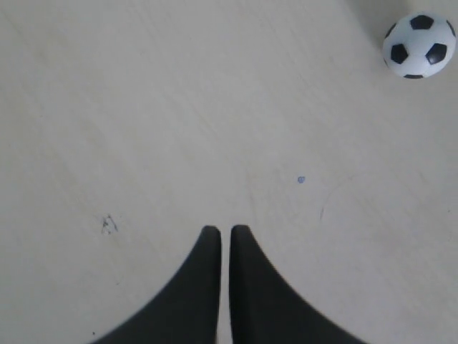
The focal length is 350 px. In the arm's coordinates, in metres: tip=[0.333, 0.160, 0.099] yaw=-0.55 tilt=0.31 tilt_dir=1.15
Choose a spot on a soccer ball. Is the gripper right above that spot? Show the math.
Soccer ball: at (418, 44)
Spot straight below the gripper: (230, 199)
Gap right in the image ≈ 0.095 m
Gap up in the image ≈ 0.089 m
Image right, in the arm's axes = (cos(yaw), sin(yaw)) = (cos(-0.55), sin(-0.55)) = (0.853, -0.523)
Image up, in the arm's axes = (-sin(yaw), cos(yaw)) = (0.523, 0.853)
Move = gap right × image right + gap up × image up = 0.095 × (0.853, -0.523) + 0.089 × (0.523, 0.853) = (0.128, 0.026) m
Goal = tip + move = (0.333, 0.160) + (0.128, 0.026) = (0.461, 0.186) m
Distance to move = √(0.128² + 0.026²) = 0.131 m
Lined up (within 0.02 m)? 0.131 ≥ 0.02, so no
